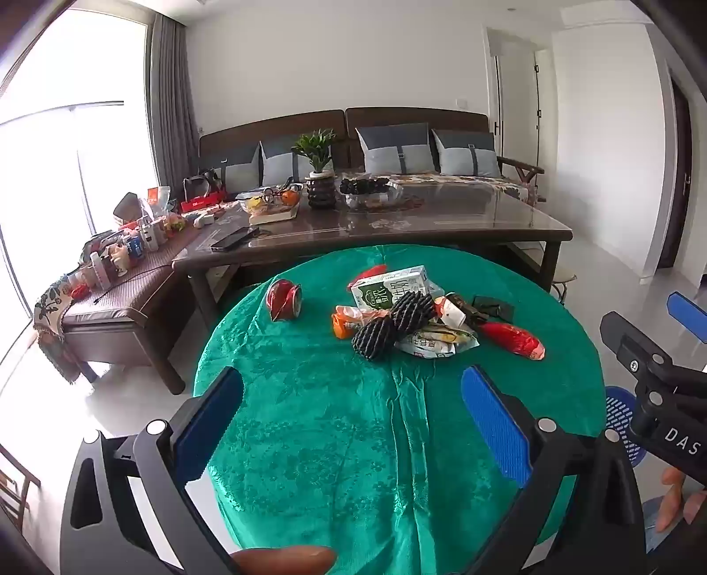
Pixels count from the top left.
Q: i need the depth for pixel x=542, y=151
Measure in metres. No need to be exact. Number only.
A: 2.16
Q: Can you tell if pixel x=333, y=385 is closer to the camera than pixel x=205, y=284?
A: Yep
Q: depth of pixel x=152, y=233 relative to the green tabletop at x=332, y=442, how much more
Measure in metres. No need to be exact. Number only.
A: 0.69
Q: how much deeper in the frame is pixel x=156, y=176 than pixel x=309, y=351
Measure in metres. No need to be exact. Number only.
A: 1.17
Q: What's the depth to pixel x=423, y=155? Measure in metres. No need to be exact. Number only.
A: 1.86
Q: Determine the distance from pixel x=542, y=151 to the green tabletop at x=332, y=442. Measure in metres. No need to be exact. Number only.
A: 3.40
